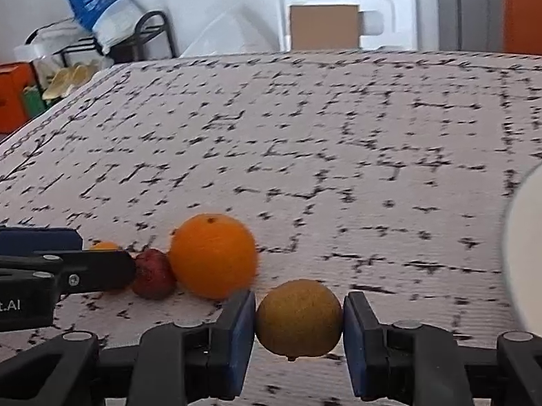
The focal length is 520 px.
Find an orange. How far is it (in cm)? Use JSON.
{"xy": [213, 250], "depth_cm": 22.3}
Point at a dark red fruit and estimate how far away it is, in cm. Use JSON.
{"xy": [155, 281], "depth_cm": 23.6}
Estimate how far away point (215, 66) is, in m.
0.511
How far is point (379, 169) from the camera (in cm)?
30.6
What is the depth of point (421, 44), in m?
1.661
